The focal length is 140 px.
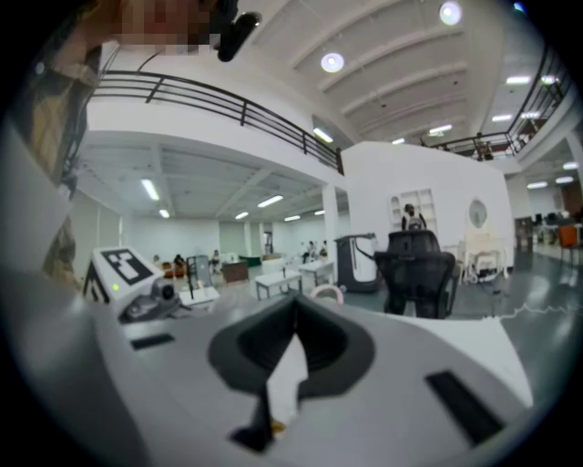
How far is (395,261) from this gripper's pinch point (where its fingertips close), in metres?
0.895

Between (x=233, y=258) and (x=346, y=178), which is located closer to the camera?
(x=346, y=178)

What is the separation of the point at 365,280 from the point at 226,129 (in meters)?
3.265

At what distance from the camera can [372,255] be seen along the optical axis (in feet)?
7.176

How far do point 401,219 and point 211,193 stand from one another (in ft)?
15.919

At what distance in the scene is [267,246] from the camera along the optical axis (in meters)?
6.308

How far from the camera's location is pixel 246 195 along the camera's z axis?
405.7 cm

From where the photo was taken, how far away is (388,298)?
3.013 feet

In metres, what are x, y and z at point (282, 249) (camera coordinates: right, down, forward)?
(-0.568, 0.921, 6.401)

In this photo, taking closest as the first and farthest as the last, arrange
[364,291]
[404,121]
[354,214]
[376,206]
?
[364,291] < [376,206] < [354,214] < [404,121]

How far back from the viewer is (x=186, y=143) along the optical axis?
51.22 inches

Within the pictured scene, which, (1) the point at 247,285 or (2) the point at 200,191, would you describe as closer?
(2) the point at 200,191

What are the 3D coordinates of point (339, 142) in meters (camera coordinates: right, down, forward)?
(1.824, -3.583, 4.941)

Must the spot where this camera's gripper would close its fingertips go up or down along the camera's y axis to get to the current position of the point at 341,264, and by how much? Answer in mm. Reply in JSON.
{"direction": "down", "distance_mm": 609}

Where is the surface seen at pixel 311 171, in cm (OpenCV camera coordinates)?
(35.8, -123.5, 273.1)

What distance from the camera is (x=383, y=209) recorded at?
9.243ft

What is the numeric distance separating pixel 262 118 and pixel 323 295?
313.1 centimetres

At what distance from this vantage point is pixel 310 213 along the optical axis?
577.6 cm

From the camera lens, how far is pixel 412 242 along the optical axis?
0.629m

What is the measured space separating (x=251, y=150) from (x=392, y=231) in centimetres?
314.5

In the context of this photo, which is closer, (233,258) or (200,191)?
(200,191)

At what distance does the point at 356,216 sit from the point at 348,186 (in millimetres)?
886

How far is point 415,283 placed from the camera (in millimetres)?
681

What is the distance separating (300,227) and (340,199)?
7.906ft

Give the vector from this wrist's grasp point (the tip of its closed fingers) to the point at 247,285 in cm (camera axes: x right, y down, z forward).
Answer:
(-141.7, 159.7, 371.3)

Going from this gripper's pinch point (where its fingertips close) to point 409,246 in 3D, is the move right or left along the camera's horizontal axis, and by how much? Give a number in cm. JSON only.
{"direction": "right", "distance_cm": 64.2}

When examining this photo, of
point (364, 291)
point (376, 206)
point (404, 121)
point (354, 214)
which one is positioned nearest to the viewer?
point (364, 291)
